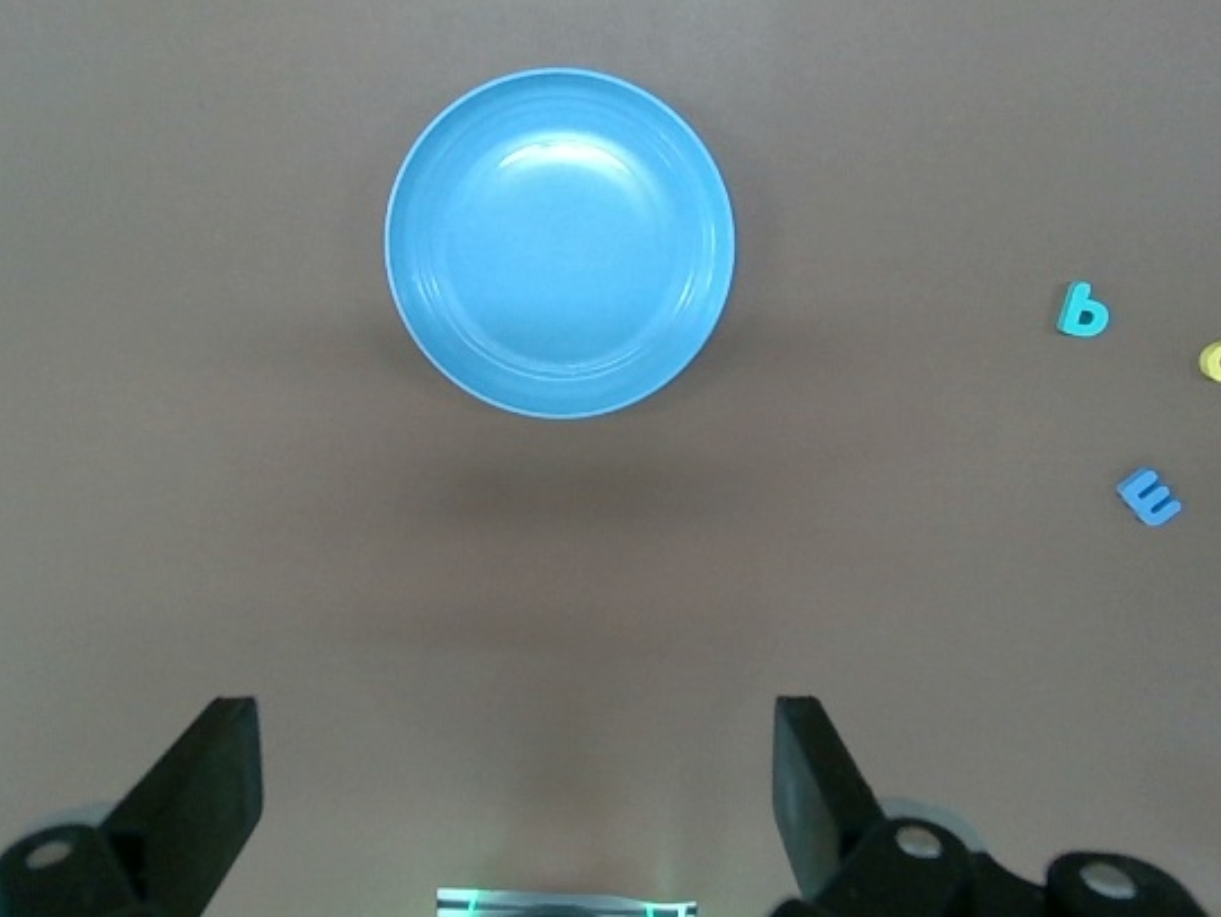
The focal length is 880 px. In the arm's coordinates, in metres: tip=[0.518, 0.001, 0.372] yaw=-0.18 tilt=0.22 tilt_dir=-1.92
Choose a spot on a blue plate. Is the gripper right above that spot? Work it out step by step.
Blue plate: pixel (559, 217)
Spot straight below the gripper: (579, 305)
Error right in the image ≈ -0.010 m
Error up in the image ≈ 0.051 m
Image right, in the arm's axes = (cos(yaw), sin(yaw)) = (cos(-0.18), sin(-0.18)) = (0.984, -0.179)
Image up, in the arm's axes = (-sin(yaw), cos(yaw)) = (0.179, 0.984)
Move = error right × image right + error up × image up = -0.010 × (0.984, -0.179) + 0.051 × (0.179, 0.984) = (-0.001, 0.052) m
New position = tip + move = (0.518, 0.001) + (-0.001, 0.052) = (0.517, 0.053) m
Length of the move = √((-0.001)² + 0.052²) = 0.052 m
Lined up (within 0.02 m)? 0.052 ≥ 0.02, so no
